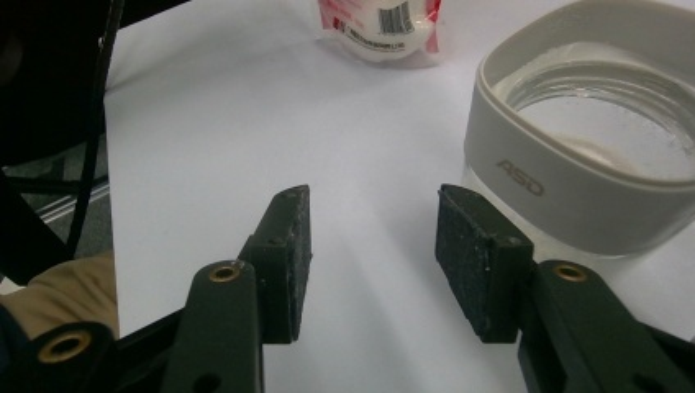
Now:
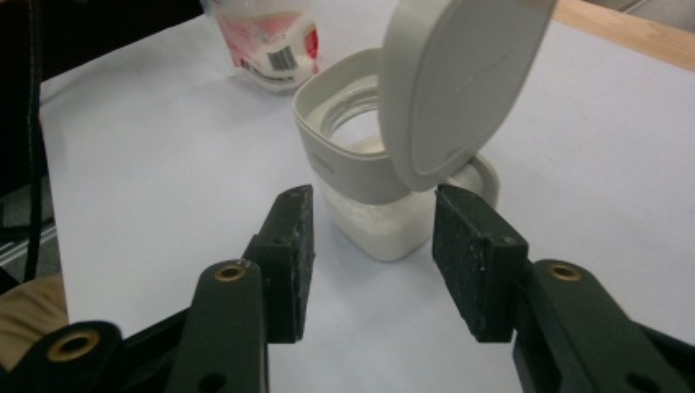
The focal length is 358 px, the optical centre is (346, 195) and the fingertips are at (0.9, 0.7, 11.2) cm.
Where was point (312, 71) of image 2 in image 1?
[429, 38]
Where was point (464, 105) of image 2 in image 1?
out of view
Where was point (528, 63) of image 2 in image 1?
out of view
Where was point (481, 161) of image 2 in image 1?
out of view
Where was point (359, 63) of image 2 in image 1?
[571, 20]
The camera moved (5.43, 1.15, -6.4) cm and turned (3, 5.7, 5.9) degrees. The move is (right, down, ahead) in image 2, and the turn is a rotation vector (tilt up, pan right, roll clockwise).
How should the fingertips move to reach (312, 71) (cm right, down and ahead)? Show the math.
Match in image 1: (429, 38)
Lens distortion: small
Without the rotation = (429, 38) rotated by (-3, -5.7, -5.9) degrees = (376, 57)
Parallax in x = 376 - 312 = 64 px
Pixels from centre = 376 - 346 = 30 px
Depth = (focal length × move right - pixels from centre × move ahead) / parallax = (358 × 5.43 - 30 × (-6.4)) / 64 = (1943.94 - (-192)) / 64 = 2135.94 / 64 = 33.4 cm
Right of the camera ≈ -3.2 cm
Down from the camera ≈ -11.7 cm
Offset = (right, down, depth) - fingertips = (-3.2, -11.7, 33.4) - (0.9, 0.7, 11.2) = (-4.1, -12.4, 22.2) cm
Between the fingers? no
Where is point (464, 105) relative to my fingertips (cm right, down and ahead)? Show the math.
Match in image 1: out of view, so can't triangulate
Depth by eye ≈ 12.0 cm
Right of the camera = (x - centre x) × depth / focal length = (464 - 346) × 12.0 / 358 = 4.0 cm
Down from the camera = (y - centre y) × depth / focal length = (105 - 195) × 12.0 / 358 = -3.0 cm
Offset = (right, down, depth) - fingertips = (4.0, -3.0, 12.0) - (0.9, 0.7, 11.2) = (3.1, -3.7, 0.8) cm
Between the fingers? no
